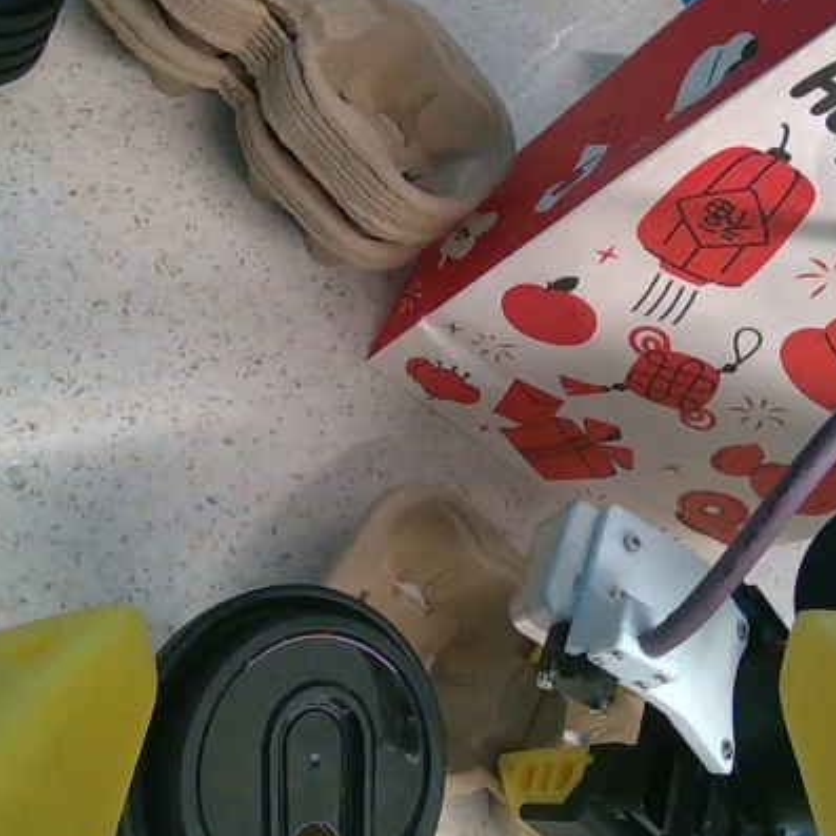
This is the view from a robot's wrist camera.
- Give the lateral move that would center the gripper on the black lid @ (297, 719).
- left by 4.1 centimetres
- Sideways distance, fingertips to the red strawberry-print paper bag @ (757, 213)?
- right by 9.4 centimetres
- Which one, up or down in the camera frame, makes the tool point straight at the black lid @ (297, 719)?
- down
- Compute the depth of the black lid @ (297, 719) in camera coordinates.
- 20.0 centimetres
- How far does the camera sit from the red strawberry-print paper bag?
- 26.7 centimetres
